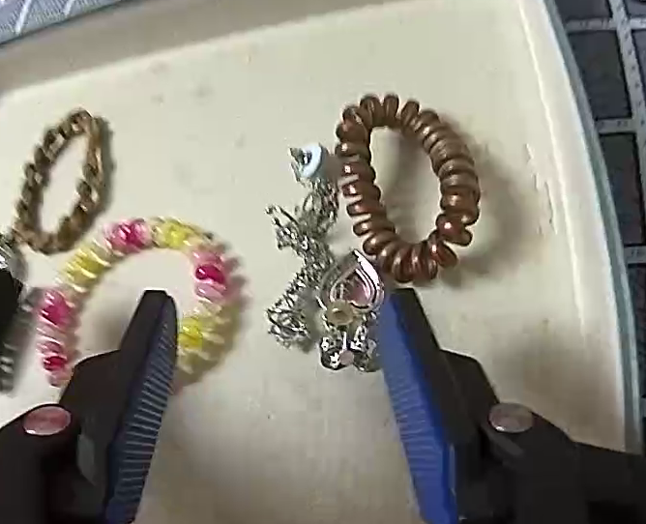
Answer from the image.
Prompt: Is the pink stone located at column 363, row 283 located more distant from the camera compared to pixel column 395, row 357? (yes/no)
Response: yes

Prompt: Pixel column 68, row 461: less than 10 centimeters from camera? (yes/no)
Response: yes

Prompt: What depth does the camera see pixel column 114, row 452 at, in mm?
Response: approximately 77 millimeters

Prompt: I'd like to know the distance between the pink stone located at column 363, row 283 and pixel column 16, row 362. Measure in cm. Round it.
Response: approximately 13 centimeters

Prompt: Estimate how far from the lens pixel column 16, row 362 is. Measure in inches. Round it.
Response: approximately 8 inches

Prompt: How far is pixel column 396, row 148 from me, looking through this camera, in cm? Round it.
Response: approximately 19 centimeters

